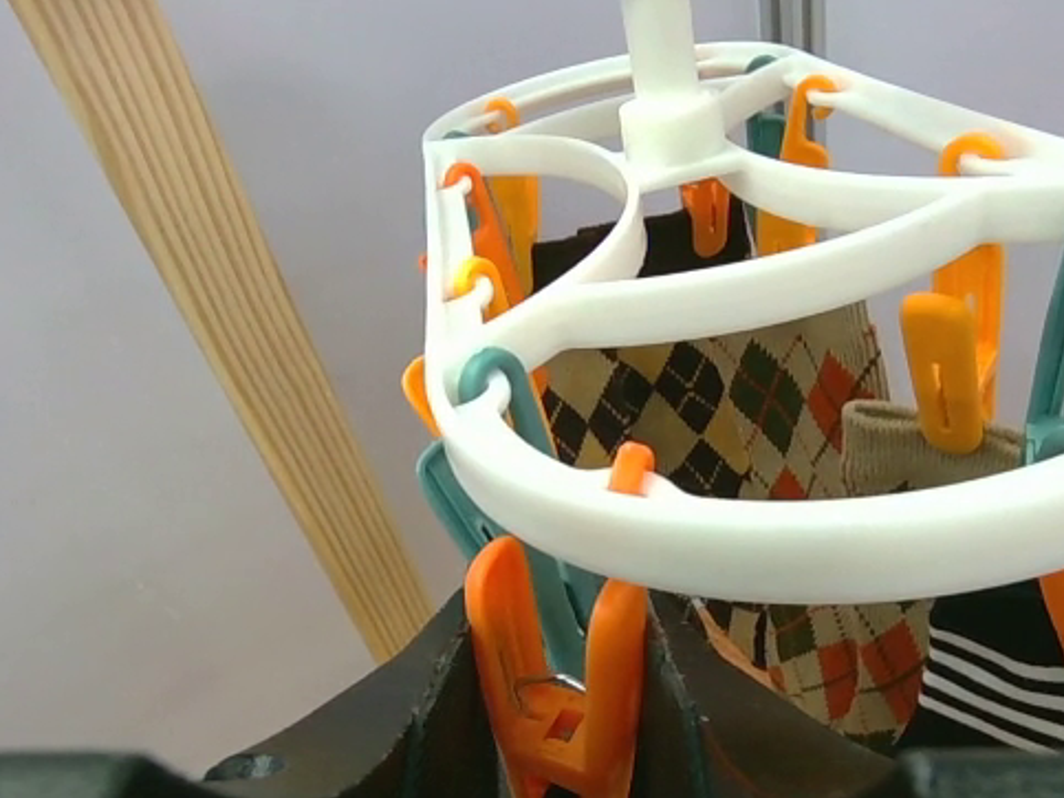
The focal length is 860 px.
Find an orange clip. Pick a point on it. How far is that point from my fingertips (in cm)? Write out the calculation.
Where the fingertips would meet: at (561, 620), depth ≈ 14.9 cm
Orange clip: at (565, 737), depth ≈ 12.4 cm
Forward = object depth - fingertip depth = 12.4 - 14.9 = -2.5 cm
Right of the fingertips ≈ 0.1 cm
Down from the fingertips ≈ 1.4 cm
Distance = sqrt(forward^2 + right^2 + down^2) = sqrt((-2.5)^2 + 0.1^2 + 1.4^2) = 2.9 cm
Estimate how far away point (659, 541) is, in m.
0.093
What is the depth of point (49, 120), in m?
0.377
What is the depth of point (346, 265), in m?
0.486
